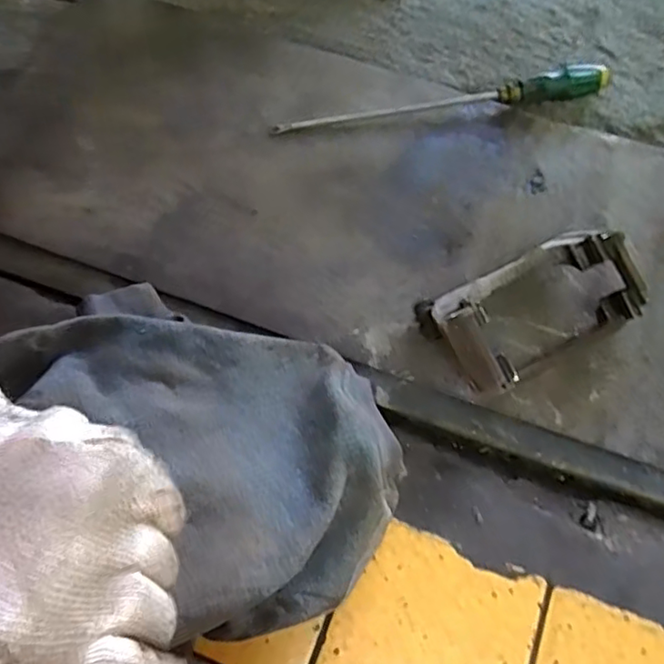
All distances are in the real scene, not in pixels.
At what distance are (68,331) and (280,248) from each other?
0.754 ft

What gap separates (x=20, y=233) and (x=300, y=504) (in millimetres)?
428

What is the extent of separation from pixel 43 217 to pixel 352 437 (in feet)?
1.378

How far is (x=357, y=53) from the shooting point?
0.739 metres

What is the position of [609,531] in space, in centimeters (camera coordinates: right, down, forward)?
(23.6, 16.9, 51.8)

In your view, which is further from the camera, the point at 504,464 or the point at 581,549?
the point at 504,464

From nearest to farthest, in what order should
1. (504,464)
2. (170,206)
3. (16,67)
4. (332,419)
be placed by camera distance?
1. (332,419)
2. (504,464)
3. (170,206)
4. (16,67)

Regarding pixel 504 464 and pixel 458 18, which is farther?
pixel 458 18

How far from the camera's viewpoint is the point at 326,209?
64.0 centimetres

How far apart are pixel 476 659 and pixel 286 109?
1.875 ft

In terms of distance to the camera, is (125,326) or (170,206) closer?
(125,326)

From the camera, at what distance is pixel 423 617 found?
47.7 centimetres

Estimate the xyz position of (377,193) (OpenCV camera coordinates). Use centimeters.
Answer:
(4.9, -14.8, 65.0)

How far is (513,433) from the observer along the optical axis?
1.846 feet

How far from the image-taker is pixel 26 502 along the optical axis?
21.1cm

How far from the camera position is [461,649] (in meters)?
0.467

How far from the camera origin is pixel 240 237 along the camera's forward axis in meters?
0.629

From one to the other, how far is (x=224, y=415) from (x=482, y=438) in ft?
0.800

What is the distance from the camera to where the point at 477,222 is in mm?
643

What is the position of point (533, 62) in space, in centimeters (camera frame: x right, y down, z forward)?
(24.0, -32.2, 72.9)

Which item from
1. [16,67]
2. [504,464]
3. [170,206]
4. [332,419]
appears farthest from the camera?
[16,67]

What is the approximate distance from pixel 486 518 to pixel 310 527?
0.165 m

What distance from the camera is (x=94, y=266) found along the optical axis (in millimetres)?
625
